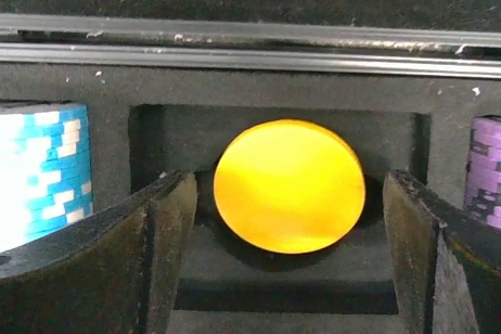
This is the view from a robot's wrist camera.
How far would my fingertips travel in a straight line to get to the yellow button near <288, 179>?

3mm

